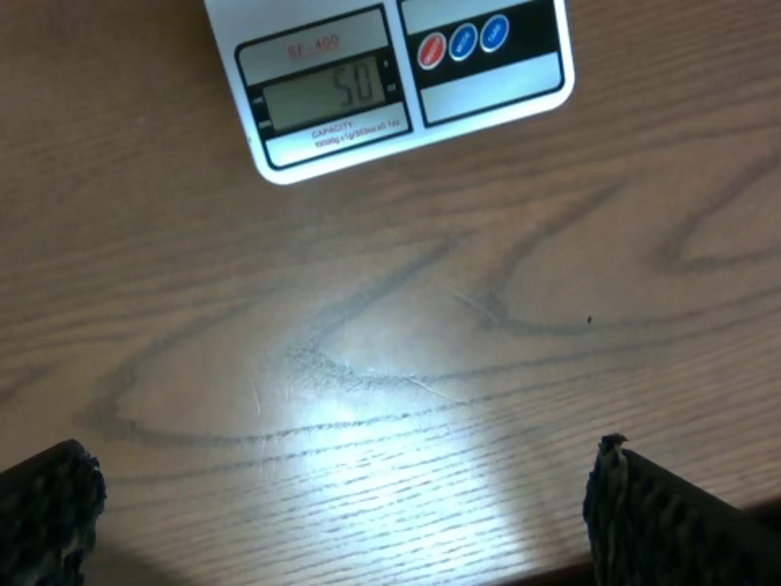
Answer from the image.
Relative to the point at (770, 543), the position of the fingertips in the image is higher.
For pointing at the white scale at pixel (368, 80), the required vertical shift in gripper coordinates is up.
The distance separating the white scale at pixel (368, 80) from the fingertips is 18.9 centimetres.
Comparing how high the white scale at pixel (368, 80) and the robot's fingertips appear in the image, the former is higher.
